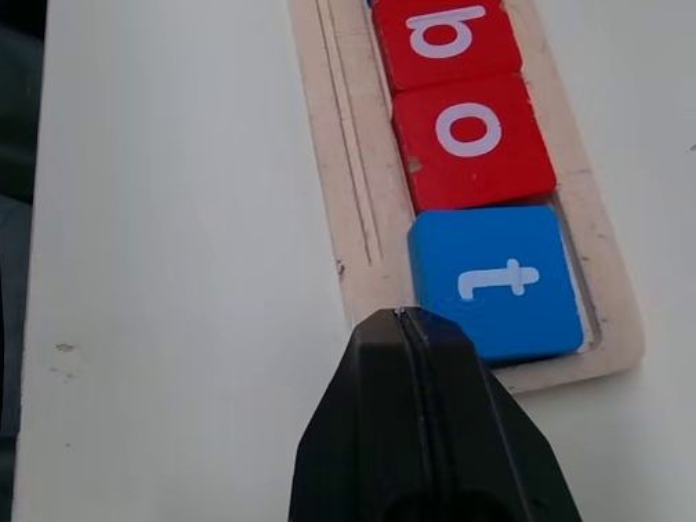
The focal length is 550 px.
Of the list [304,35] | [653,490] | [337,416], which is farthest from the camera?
[304,35]

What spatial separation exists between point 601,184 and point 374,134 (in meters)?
0.056

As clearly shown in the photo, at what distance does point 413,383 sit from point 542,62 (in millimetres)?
100

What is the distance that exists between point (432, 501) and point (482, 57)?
0.347 ft

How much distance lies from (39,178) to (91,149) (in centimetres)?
1.5

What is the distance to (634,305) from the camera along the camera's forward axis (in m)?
0.118

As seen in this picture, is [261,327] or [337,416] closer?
[337,416]

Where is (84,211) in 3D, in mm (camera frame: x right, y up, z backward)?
(-65, 12, -133)

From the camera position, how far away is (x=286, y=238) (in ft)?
0.424

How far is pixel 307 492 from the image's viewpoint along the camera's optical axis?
6.1cm

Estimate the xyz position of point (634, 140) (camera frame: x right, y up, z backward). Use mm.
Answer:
(71, 30, -135)

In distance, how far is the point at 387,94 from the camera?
13.5 cm

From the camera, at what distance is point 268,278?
0.415ft

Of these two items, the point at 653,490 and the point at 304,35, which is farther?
the point at 304,35

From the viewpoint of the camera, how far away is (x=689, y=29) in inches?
5.63

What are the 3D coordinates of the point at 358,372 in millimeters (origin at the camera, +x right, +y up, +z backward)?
(1, -15, -73)

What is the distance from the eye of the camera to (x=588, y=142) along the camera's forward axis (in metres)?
0.135

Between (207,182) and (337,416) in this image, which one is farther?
(207,182)

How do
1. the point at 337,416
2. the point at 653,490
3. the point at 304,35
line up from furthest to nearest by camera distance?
the point at 304,35 → the point at 653,490 → the point at 337,416

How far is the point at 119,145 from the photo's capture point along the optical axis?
0.453 feet

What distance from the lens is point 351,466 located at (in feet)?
0.204

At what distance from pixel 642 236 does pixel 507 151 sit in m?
0.039

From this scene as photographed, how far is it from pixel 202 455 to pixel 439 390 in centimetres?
6.8
